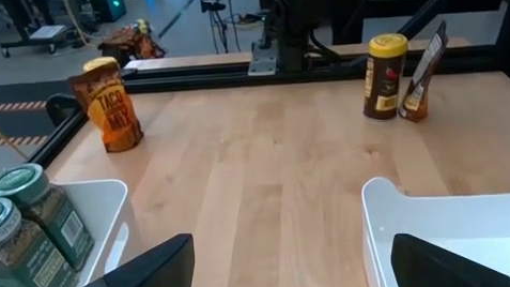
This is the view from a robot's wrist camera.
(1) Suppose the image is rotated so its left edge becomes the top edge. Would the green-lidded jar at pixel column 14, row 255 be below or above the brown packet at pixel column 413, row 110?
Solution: above
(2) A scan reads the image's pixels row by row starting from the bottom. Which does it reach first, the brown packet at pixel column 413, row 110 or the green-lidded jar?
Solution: the green-lidded jar
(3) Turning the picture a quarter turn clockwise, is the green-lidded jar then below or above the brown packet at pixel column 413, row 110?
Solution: above
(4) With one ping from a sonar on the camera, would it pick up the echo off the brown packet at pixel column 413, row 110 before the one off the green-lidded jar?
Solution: no
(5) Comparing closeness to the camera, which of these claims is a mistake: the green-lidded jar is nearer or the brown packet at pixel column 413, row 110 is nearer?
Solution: the brown packet is nearer
